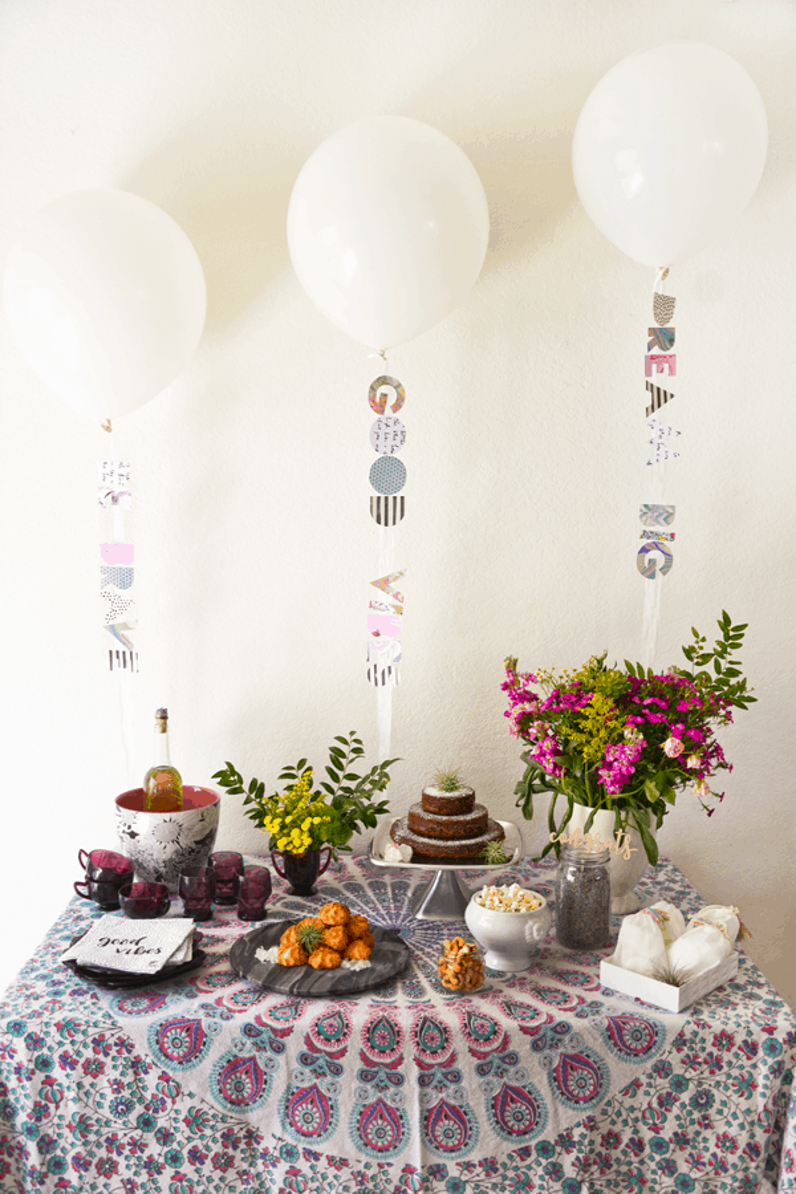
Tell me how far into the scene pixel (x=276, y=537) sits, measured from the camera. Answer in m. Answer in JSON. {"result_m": 2.70}
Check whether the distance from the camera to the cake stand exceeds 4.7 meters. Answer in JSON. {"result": false}
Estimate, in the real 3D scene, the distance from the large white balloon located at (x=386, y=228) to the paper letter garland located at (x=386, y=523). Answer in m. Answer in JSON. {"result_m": 0.62}
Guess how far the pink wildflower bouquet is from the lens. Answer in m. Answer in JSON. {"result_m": 2.20}
